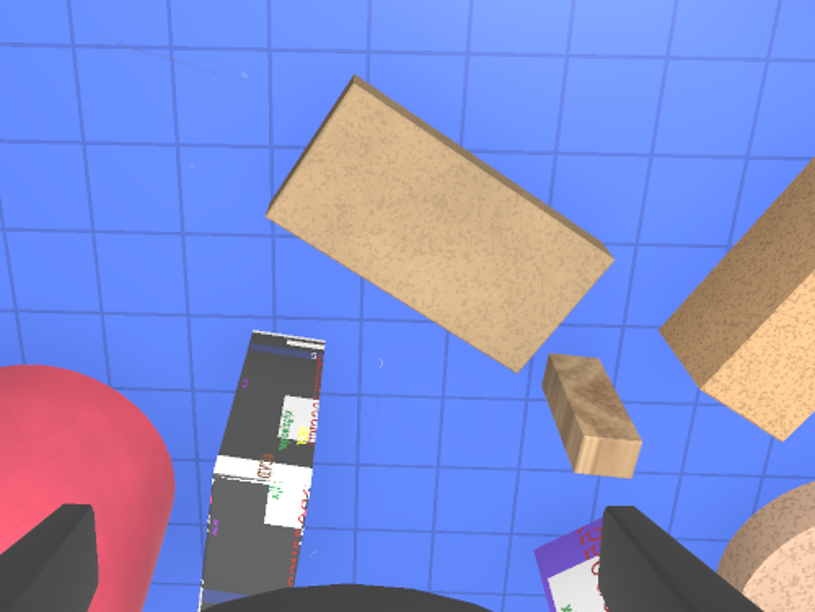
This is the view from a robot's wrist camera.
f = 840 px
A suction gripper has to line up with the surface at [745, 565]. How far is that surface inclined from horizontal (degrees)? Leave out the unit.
87
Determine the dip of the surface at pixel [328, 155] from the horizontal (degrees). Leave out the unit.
0
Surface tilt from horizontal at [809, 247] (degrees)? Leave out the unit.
90
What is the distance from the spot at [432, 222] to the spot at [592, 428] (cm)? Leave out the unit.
9
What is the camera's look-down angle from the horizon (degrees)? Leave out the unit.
65
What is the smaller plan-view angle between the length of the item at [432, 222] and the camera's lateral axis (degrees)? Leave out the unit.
35
